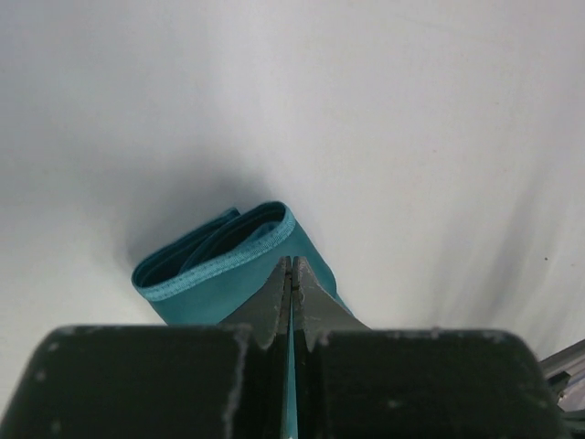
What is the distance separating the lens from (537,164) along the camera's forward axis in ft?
1.01

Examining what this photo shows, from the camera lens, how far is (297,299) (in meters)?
0.10

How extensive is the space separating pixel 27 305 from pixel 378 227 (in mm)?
198

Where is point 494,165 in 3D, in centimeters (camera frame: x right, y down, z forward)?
(15.8, -4.5, 28.1)

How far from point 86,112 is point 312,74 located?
10.3cm

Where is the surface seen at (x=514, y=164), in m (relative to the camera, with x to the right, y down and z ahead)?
(0.180, -0.048, 0.292)

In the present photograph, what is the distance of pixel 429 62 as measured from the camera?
0.21 metres

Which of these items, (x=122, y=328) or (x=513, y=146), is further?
(x=513, y=146)

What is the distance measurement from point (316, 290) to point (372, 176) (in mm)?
134

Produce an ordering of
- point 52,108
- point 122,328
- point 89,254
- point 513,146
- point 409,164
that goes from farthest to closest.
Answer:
point 513,146 > point 409,164 > point 89,254 > point 52,108 > point 122,328

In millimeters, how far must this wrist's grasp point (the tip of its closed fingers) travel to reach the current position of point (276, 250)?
21

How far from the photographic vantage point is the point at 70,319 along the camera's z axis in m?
0.17

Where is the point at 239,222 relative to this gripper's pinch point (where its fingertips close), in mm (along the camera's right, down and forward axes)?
(-26, -18, 24)

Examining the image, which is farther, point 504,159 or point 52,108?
point 504,159

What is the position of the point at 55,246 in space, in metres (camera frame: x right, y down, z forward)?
(-0.103, 0.010, 0.152)

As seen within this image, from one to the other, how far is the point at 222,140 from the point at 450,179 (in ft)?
0.57

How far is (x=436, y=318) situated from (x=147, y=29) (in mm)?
311

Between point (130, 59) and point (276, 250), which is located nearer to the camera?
point (130, 59)

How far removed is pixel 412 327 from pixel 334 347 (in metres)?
0.31

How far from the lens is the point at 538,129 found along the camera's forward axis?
0.29 metres

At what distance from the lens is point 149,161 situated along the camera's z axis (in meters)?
0.16

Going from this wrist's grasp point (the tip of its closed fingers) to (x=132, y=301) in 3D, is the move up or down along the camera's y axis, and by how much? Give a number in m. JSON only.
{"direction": "down", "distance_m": 0.022}

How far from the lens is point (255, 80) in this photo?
166 millimetres

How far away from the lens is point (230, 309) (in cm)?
17.6

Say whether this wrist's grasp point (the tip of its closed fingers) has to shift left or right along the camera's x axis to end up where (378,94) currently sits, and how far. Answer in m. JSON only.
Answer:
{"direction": "right", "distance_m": 0.049}

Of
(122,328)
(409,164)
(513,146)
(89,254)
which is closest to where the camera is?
(122,328)

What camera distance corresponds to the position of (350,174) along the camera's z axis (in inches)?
8.43
